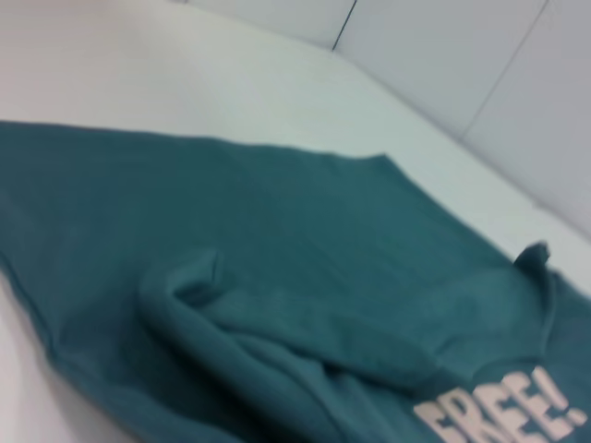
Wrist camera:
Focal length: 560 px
Input: i need the depth for the spot at (438, 219)
Output: roughly 630 mm
Input: how far away is the spot at (107, 368) from the camera in this shot
Output: roughly 271 mm
Input: distance camera the spot at (319, 230)
Output: roughly 491 mm
